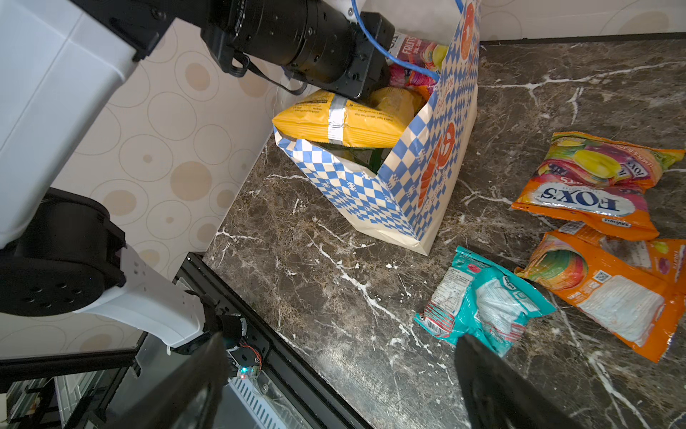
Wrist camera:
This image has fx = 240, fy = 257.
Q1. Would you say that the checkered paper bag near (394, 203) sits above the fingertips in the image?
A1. Yes.

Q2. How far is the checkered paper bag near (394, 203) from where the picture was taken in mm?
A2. It's roughly 244 mm from the lens.

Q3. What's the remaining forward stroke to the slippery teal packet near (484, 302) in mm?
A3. Approx. 183 mm.

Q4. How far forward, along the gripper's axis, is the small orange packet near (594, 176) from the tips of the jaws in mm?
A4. 251 mm ahead.

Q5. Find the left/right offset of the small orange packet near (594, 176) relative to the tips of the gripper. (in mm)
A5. About 340 mm right, I think.

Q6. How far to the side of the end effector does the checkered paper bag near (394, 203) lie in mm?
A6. My estimate is 52 mm right.

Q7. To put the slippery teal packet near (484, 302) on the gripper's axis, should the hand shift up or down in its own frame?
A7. Shift down.

